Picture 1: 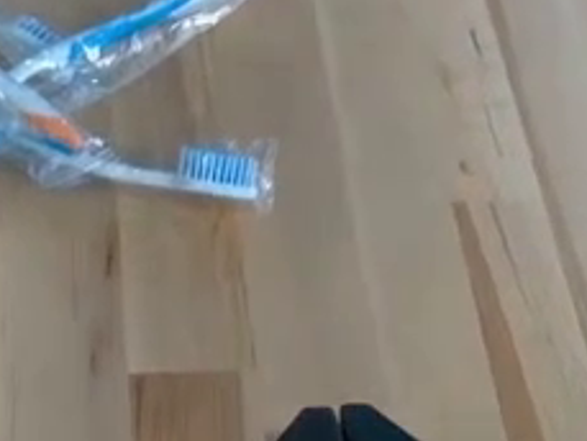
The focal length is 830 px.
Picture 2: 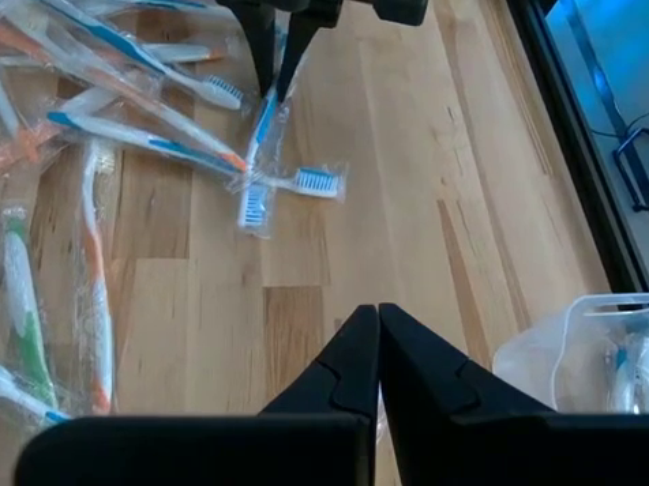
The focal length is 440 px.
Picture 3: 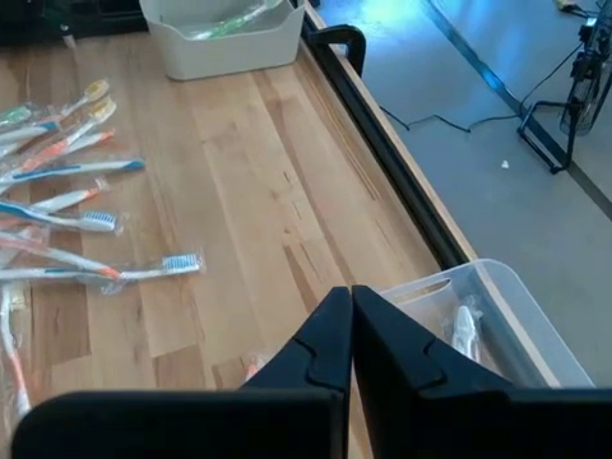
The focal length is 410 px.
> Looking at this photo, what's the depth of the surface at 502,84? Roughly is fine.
79 in
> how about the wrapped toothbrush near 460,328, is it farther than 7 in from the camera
Yes
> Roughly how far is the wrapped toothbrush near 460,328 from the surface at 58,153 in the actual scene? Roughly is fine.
17 in
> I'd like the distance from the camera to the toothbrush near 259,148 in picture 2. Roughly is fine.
12 in
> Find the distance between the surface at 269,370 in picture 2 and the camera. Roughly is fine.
10 in
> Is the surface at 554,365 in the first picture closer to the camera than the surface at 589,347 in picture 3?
Yes
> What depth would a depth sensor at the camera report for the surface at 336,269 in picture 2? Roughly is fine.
12 in
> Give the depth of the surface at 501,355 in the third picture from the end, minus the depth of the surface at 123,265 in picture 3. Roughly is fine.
-3 in
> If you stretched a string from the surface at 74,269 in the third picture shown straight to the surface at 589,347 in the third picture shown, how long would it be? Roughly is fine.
58 in
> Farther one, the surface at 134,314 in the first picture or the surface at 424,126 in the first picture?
The surface at 424,126 in the first picture
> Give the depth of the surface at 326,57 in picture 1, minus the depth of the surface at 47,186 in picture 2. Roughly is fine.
4 in
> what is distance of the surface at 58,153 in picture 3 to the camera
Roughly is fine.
17 in
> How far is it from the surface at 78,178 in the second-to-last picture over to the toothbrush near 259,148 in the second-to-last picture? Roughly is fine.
5 in
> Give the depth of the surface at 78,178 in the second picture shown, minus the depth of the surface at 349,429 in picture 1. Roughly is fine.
7 in
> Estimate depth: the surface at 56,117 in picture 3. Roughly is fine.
18 in
